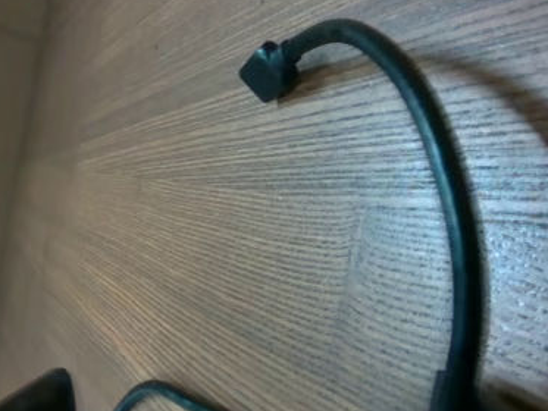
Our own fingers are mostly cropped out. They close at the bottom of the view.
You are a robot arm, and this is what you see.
horizontal and vertical fingertip correction for the small plug	right: 0.1 inches, up: 2.0 inches
the small plug depth along approach from the fingertips	3.7 inches
